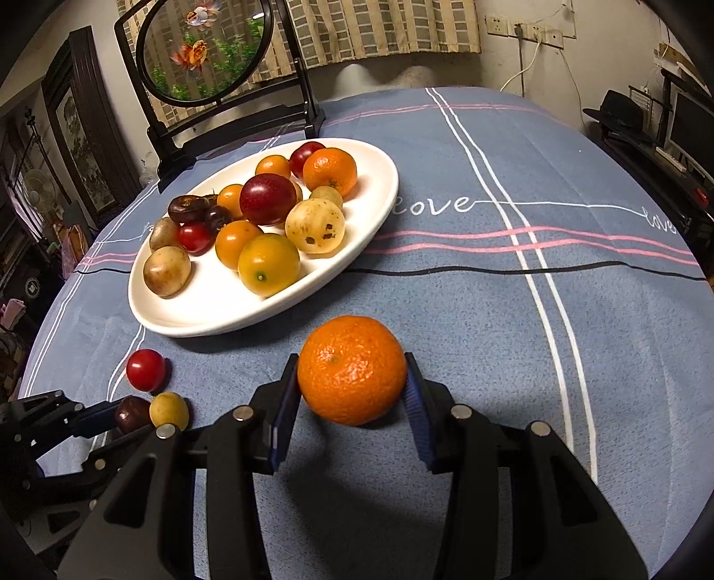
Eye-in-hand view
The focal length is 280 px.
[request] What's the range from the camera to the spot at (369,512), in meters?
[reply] 0.087 m
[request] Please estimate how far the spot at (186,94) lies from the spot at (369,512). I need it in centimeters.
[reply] 63.9 cm
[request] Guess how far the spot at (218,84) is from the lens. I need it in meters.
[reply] 0.354 m
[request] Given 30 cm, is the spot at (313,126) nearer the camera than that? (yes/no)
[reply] no
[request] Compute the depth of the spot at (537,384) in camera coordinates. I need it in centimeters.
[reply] 10.5 cm
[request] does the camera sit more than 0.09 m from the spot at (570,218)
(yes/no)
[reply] yes
